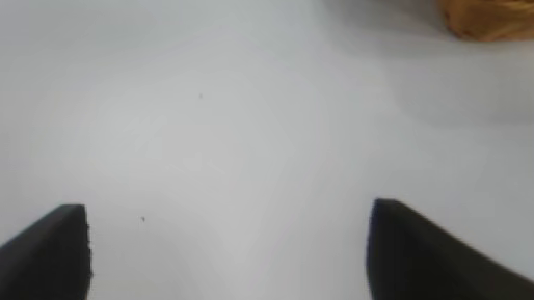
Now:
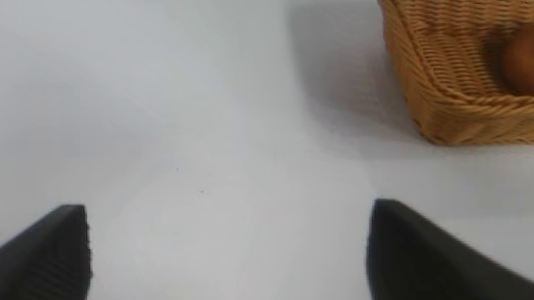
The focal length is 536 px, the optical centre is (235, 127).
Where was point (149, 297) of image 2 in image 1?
[145, 210]
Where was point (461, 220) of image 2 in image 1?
[485, 126]
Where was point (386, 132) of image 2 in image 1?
[410, 23]
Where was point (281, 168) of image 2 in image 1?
[288, 67]
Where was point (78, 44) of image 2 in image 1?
out of view
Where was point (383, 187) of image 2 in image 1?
[402, 88]
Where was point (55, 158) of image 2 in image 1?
[36, 54]
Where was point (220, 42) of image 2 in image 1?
out of view
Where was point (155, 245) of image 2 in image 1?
[150, 154]
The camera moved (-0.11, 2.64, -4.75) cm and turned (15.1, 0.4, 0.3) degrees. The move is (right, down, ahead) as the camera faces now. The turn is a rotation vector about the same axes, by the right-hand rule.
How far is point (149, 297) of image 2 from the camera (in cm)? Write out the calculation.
Same point in image 1: (145, 210)
Lens distortion: small
Without the rotation = (145, 210) rotated by (-15.1, -0.4, -0.3) degrees = (135, 365)
Disparity in y = 365 - 297 = 68 px
Pixels from centre = 365 - 127 = 238 px
Depth = (focal length · move down - pixels from centre · move ahead) / disparity = (536 · 2.64 - 238 · (-4.75)) / 68 = (1415.04 - (-1130.5)) / 68 = 2545.54 / 68 = 37.4 cm
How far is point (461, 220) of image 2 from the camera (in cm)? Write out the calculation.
Same point in image 1: (485, 126)
Lens distortion: small
Without the rotation = (485, 126) rotated by (-15.1, -0.4, -0.3) degrees = (489, 269)
Disparity in y = 269 - 220 = 49 px
Pixels from centre = 269 - 127 = 142 px
Depth = (focal length · move down - pixels from centre · move ahead) / disparity = (536 · 2.64 - 142 · (-4.75)) / 49 = (1415.04 - (-674.5)) / 49 = 2089.54 / 49 = 42.6 cm
